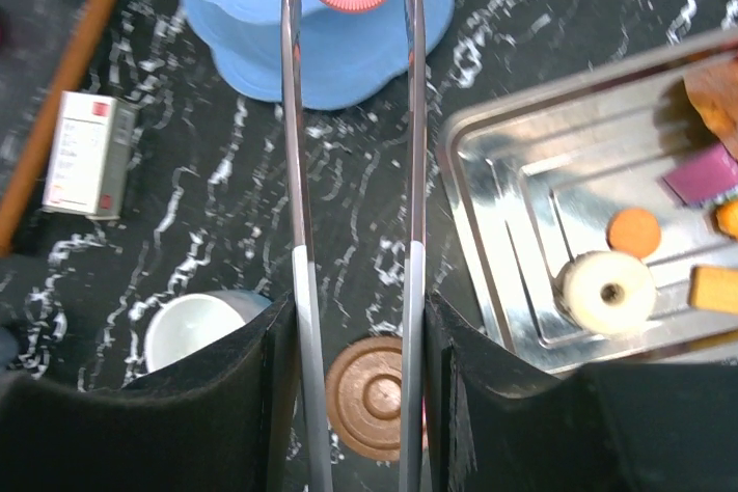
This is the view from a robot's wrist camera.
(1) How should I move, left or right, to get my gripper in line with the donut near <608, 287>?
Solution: Right
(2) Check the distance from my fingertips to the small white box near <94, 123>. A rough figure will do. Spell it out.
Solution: Three hundred ninety-eight millimetres
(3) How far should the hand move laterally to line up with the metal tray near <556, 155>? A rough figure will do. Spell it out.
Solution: Right: one hundred sixty-one millimetres
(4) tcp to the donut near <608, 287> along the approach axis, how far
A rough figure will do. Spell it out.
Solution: One hundred twenty-three millimetres
